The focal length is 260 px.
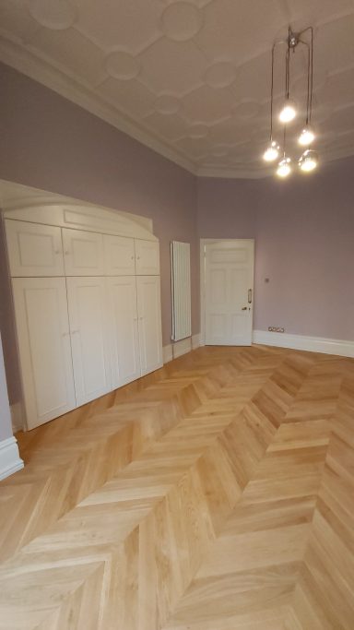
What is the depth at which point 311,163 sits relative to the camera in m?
2.25

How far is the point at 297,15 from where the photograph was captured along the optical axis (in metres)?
2.11

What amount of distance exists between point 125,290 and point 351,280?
148 inches

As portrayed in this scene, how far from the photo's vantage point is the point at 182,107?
10.5 ft

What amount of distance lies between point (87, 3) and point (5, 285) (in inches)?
91.4

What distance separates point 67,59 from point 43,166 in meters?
1.00

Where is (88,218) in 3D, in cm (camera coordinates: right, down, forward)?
(-98, -108, 287)

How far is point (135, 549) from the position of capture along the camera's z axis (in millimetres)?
1398

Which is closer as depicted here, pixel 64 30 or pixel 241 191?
pixel 64 30

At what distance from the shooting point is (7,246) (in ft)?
7.38

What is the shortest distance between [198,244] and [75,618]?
4.82 m

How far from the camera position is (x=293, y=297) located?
16.1 feet

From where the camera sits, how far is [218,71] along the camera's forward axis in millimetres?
2643

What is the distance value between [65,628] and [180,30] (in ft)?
13.0

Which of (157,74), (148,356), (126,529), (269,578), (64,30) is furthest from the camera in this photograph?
(148,356)

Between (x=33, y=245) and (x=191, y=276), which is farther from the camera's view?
(x=191, y=276)

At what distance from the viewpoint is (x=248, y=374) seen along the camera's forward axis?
3779mm

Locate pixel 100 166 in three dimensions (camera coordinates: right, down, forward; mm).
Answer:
(-931, -1794, 3111)

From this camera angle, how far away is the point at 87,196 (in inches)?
118

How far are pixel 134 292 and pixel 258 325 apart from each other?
9.72 feet

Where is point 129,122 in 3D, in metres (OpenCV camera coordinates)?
(-0.62, -2.51, 3.36)

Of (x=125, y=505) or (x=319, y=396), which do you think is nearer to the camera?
(x=125, y=505)

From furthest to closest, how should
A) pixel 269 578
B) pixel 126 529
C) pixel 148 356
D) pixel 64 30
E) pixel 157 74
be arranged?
pixel 148 356 > pixel 157 74 > pixel 64 30 > pixel 126 529 > pixel 269 578
